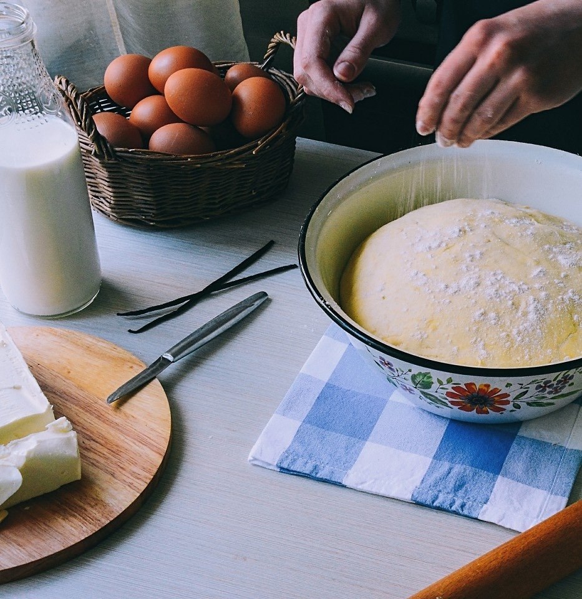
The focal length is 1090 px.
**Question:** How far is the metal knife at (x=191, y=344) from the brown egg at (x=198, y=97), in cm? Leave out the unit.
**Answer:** 22.9

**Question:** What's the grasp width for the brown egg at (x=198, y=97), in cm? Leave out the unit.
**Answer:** 4.7

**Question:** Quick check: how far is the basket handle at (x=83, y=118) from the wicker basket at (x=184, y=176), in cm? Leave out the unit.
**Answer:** 9.6

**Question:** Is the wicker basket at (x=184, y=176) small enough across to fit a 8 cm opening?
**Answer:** Nope

